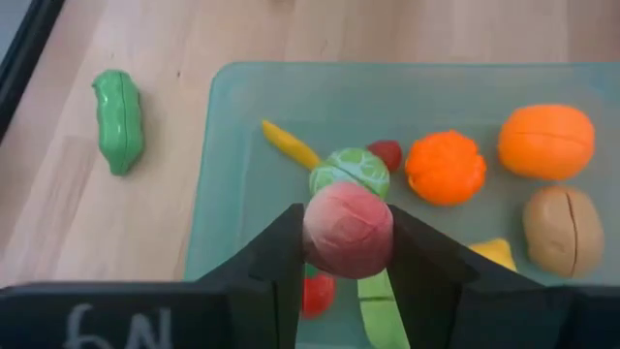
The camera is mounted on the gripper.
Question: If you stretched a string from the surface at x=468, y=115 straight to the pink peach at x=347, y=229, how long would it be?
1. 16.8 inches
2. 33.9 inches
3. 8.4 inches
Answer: 3

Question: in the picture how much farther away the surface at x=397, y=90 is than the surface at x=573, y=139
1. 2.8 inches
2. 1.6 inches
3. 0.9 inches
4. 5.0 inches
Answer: 1

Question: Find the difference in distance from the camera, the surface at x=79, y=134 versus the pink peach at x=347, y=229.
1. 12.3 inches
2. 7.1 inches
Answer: 2

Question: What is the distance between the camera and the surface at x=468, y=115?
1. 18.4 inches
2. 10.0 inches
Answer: 2

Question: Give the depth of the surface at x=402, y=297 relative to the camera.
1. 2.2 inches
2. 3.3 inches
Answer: 2

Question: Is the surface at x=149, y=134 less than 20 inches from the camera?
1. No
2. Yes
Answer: 2

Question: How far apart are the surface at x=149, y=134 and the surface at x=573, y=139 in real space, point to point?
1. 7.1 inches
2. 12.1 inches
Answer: 2

